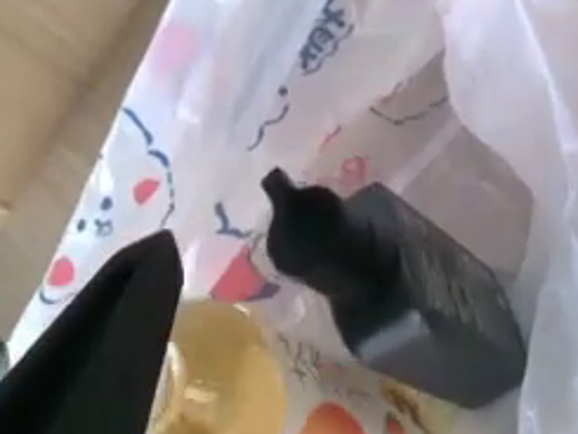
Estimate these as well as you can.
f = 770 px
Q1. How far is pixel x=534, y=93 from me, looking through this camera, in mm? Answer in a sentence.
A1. Along the camera's viewing axis, pixel x=534, y=93 is 286 mm out.

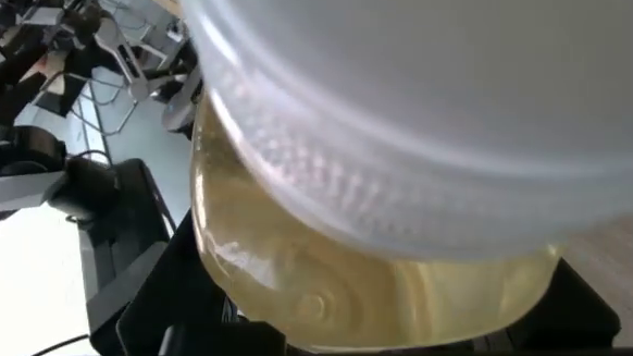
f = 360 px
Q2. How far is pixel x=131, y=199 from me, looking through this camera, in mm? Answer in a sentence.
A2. Along the camera's viewing axis, pixel x=131, y=199 is 564 mm out.

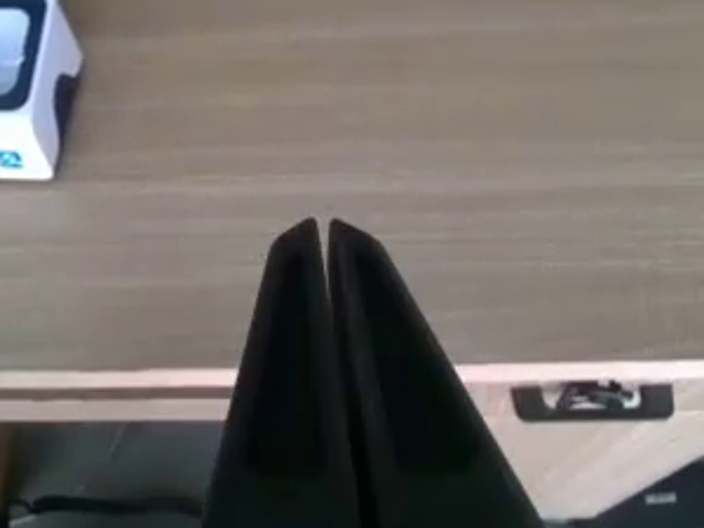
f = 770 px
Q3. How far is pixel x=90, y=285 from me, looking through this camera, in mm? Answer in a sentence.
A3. Along the camera's viewing axis, pixel x=90, y=285 is 460 mm out.

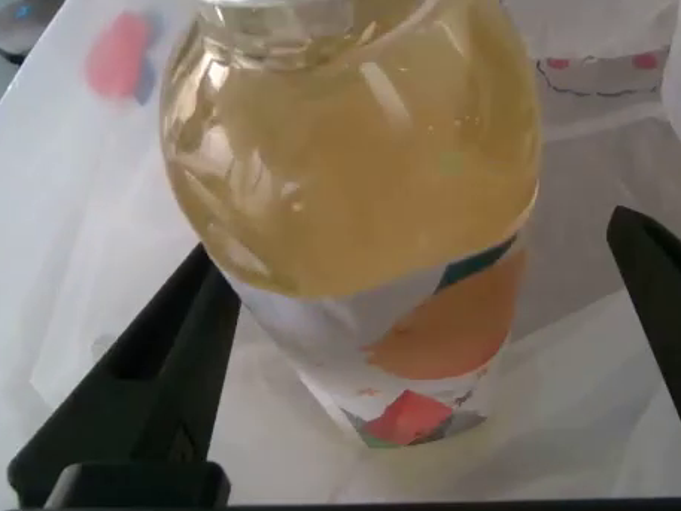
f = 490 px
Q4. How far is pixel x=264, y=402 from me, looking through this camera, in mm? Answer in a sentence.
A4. Along the camera's viewing axis, pixel x=264, y=402 is 163 mm out.

